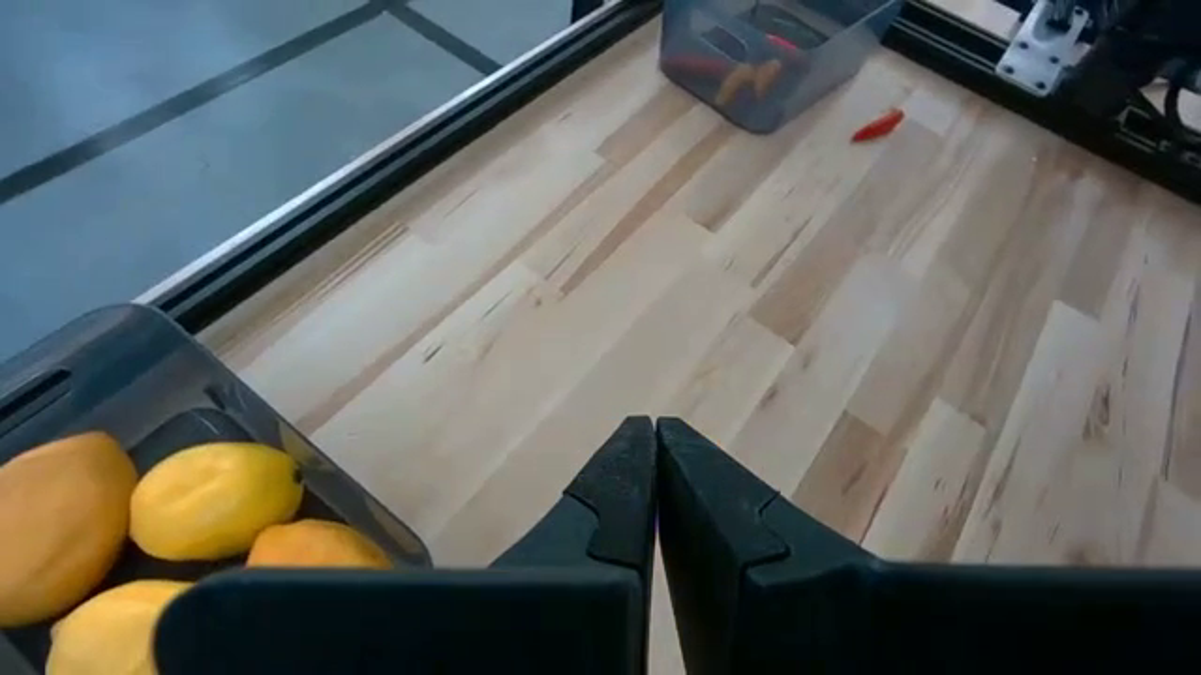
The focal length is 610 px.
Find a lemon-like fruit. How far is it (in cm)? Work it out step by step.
Pixel: (222, 488)
Opposite edges: (216, 443), (216, 557)
Size in pixels = 557 - 443 = 114 px
Real size: about 4.9 cm
Distance = focal length * real size / size in pixels = 610 * 4.9 / 114 = 26.2 cm
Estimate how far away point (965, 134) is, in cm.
53.3
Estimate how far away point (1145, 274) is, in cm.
46.9
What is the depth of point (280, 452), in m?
0.28
